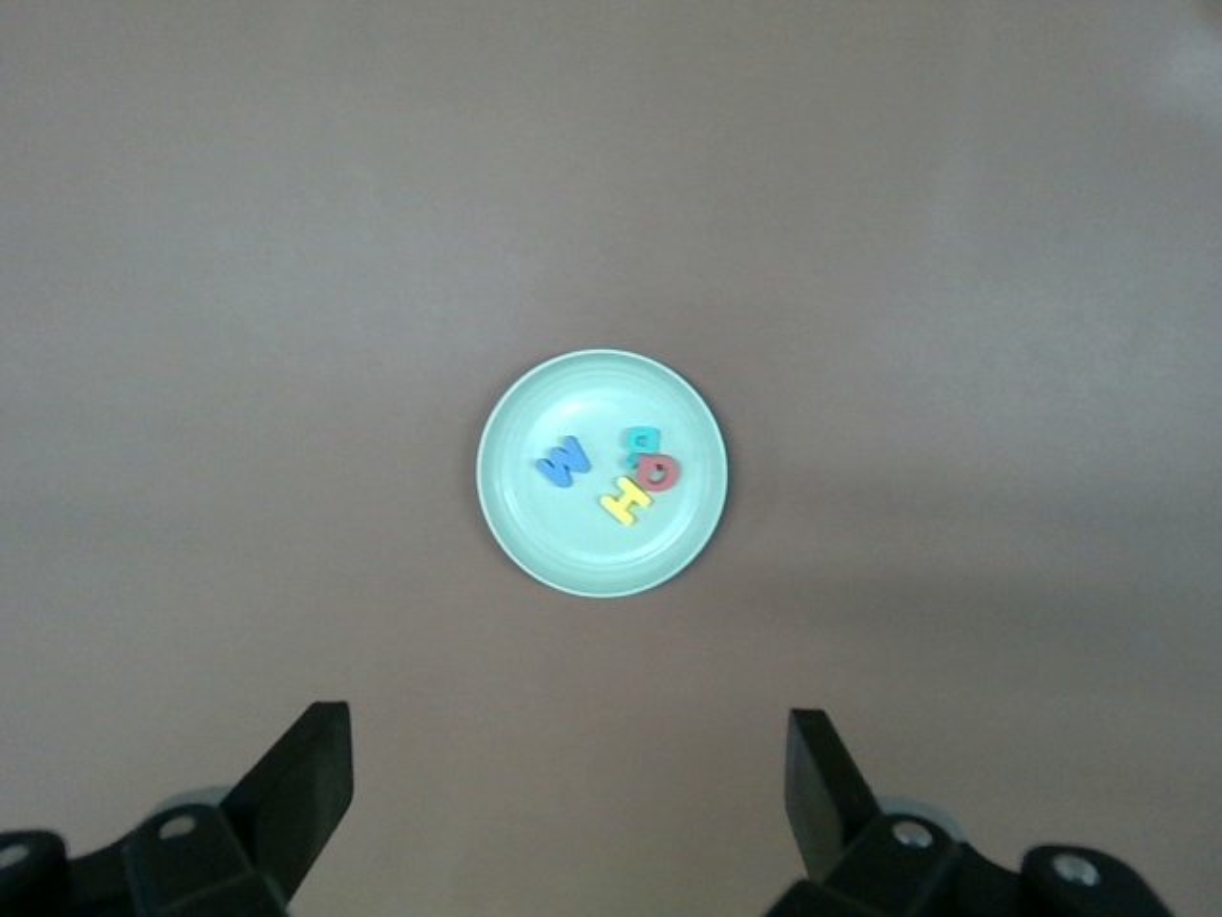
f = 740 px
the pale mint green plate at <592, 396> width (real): 20.0 cm
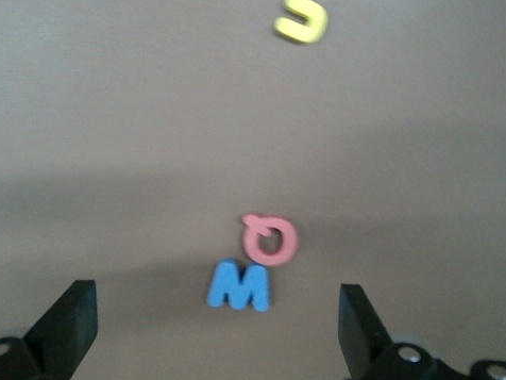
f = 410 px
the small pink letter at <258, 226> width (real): 3.4 cm
